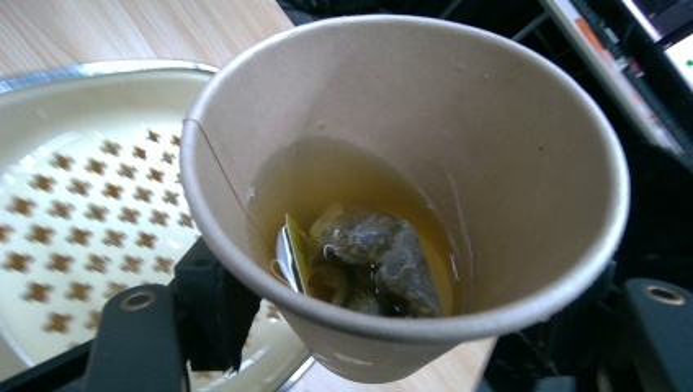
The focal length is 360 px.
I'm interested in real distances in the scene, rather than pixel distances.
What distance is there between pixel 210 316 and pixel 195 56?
1.040 ft

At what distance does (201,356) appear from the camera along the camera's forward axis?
0.072 metres

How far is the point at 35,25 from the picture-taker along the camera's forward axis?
254mm

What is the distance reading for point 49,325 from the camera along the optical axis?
0.189 meters

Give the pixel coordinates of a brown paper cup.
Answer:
[458, 133]

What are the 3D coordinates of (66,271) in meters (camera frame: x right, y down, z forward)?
(-0.160, 0.043, 0.202)

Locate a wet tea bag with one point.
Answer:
(368, 255)

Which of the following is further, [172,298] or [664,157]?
[664,157]

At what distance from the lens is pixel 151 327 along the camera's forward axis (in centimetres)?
5.9

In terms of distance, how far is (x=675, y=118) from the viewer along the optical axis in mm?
1323

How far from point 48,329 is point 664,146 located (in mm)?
1608

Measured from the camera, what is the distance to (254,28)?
383mm

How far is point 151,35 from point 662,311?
36.8 centimetres

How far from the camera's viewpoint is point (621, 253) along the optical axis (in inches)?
54.51

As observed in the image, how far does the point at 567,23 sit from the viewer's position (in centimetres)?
116.9

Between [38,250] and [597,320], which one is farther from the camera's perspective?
[38,250]

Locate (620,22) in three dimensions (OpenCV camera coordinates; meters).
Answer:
(1.080, -0.687, 1.382)

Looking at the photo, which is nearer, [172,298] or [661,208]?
[172,298]

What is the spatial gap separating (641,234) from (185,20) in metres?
1.635
